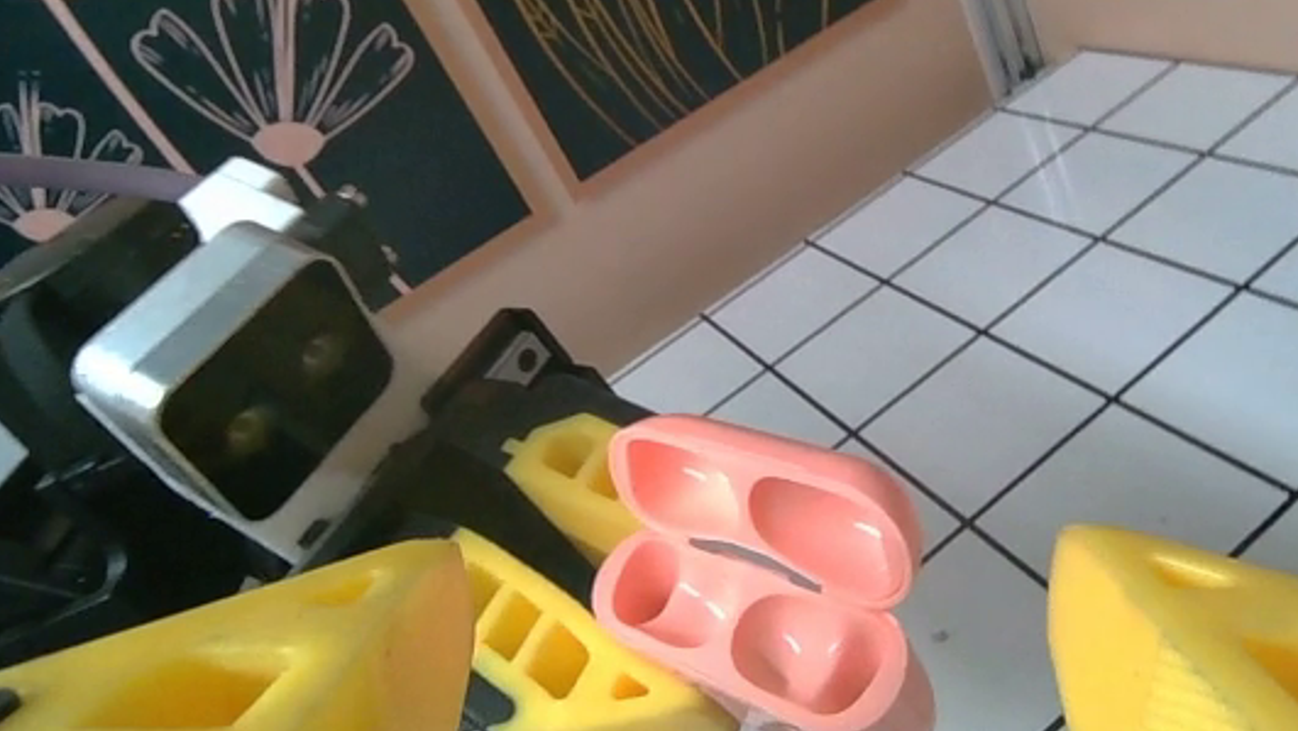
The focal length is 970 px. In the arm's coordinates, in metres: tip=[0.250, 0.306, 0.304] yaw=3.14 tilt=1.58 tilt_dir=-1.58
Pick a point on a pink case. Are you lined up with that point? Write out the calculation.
Pink case: pixel (817, 663)
Spot straight below the gripper: below the picture
Offset right in the picture ≈ -0.012 m
Offset up in the picture ≈ 0.036 m
Picture right, in the arm's axes = (cos(yaw), sin(yaw)) = (cos(3.14), sin(3.14)) = (-1.000, 0.002)
Picture up, in the arm's axes = (-sin(yaw), cos(yaw)) = (-0.002, -1.000)
Move = offset right × picture right + offset up × picture up = -0.012 × (-1.000, 0.002) + 0.036 × (-0.002, -1.000) = (0.012, -0.036) m
New position = tip + move = (0.250, 0.306) + (0.012, -0.036) = (0.262, 0.270) m
Length of the move = √(0.012² + (-0.036)²) = 0.038 m
Lined up (within 0.02 m)? 0.038 ≥ 0.02, so no
